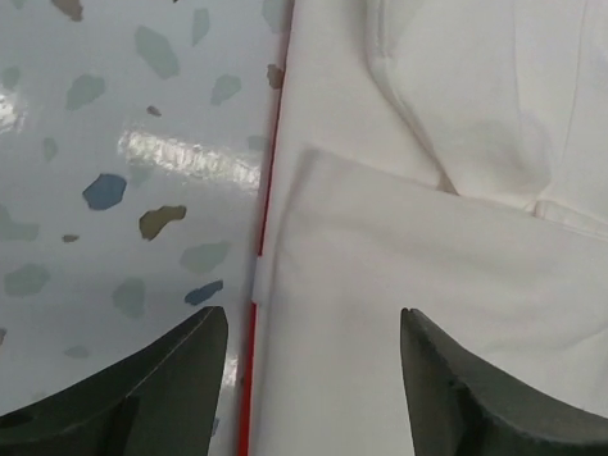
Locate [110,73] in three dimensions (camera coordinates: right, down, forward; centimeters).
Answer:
(-7.0, -5.6, 18.6)

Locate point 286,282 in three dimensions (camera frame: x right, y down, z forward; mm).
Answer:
(-7, 24, 218)

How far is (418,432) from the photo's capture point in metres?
0.115

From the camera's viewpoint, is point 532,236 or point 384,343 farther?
point 532,236

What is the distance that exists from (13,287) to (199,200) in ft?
0.233

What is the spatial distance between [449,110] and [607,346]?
0.194 metres

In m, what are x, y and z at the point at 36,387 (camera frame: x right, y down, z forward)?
(-0.096, 0.057, 0.184)

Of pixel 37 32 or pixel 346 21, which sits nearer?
pixel 37 32

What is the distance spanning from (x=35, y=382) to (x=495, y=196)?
0.225 meters

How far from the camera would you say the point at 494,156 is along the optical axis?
25.9cm

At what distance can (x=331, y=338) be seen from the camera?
9.00 inches

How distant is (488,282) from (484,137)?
0.253 feet

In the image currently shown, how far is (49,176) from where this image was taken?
181 mm

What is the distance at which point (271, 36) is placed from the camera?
208 mm

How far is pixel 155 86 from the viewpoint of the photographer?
19.2 centimetres

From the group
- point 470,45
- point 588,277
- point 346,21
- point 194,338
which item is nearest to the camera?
point 194,338

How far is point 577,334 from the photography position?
11.62 inches

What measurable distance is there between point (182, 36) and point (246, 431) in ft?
0.534

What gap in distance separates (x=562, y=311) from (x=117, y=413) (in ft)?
0.921

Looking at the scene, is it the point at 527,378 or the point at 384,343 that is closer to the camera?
the point at 384,343

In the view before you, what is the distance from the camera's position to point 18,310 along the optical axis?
0.180 metres

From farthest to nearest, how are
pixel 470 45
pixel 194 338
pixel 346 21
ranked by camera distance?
pixel 470 45
pixel 346 21
pixel 194 338

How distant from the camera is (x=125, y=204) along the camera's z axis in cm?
19.1
